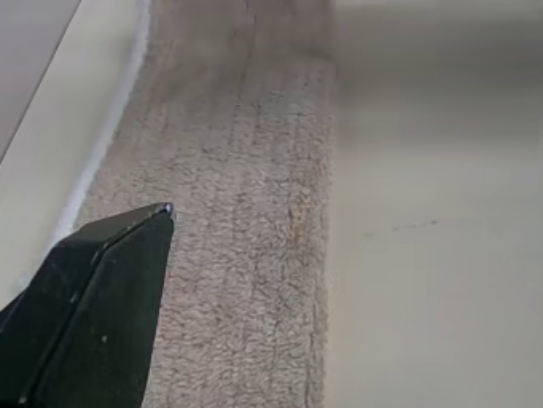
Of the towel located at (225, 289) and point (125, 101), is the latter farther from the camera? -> Yes.
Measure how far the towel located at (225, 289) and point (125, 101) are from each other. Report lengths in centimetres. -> 13.8 cm.
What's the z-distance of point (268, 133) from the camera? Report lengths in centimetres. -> 28.4 cm.
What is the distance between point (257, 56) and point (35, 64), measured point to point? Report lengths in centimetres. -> 13.9 cm.
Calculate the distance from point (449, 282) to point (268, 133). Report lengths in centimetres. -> 10.7 cm.
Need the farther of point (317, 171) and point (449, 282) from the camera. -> Point (317, 171).
